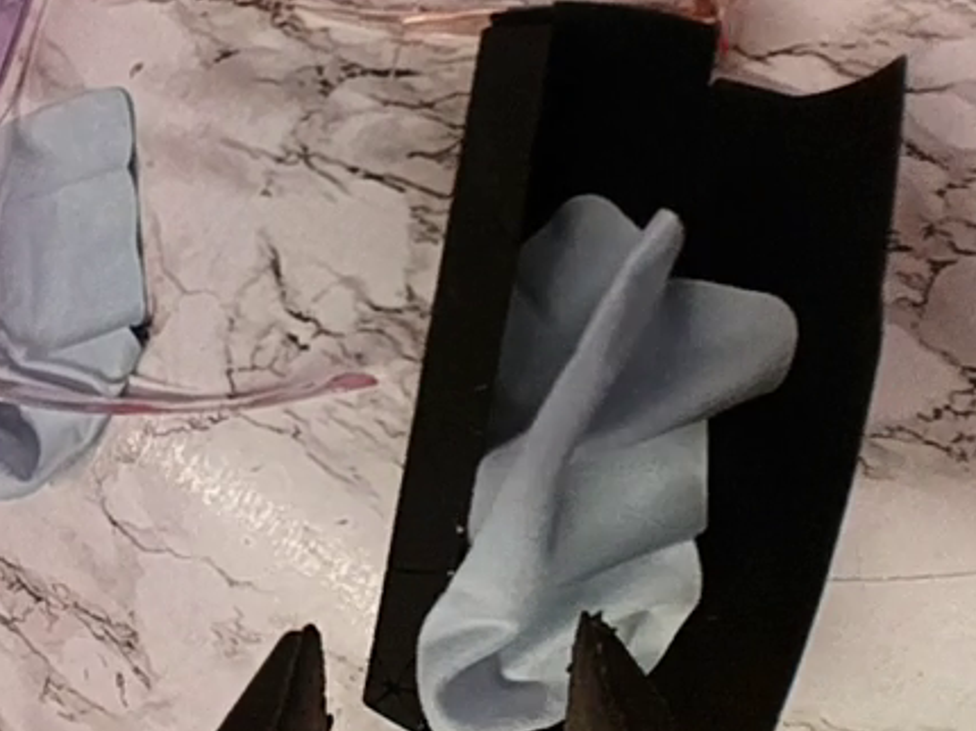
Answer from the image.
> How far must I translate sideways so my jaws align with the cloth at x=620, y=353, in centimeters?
Best guess: 3.5 cm to the right.
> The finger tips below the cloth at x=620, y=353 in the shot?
Yes.
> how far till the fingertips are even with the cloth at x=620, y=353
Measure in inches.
Approximately 2.6 in.
